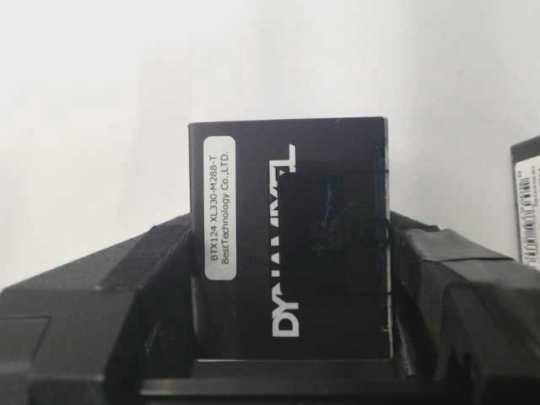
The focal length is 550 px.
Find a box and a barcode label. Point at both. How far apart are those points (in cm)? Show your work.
Box: at (291, 278), depth: about 13.6 cm
Barcode label: at (527, 187), depth: about 18.0 cm
Difference across the image: about 8.3 cm
Depth difference = 18.0 - 13.6 = 4.4 cm
Straight-line distance = sqrt(difference across the image^2 + depth difference^2) = sqrt(8.3^2 + 4.4^2) = 9.4 cm
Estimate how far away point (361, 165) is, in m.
0.135
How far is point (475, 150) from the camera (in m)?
0.193
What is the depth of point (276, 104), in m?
0.194
